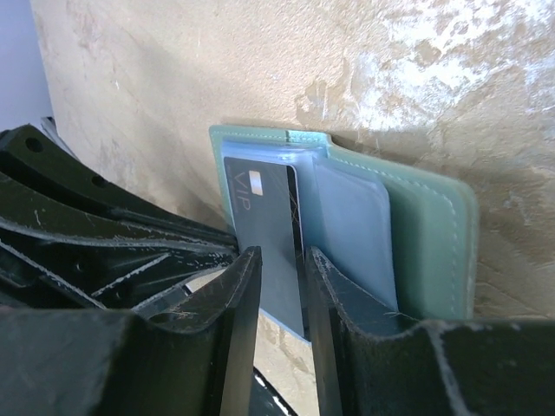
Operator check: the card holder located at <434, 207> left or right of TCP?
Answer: right
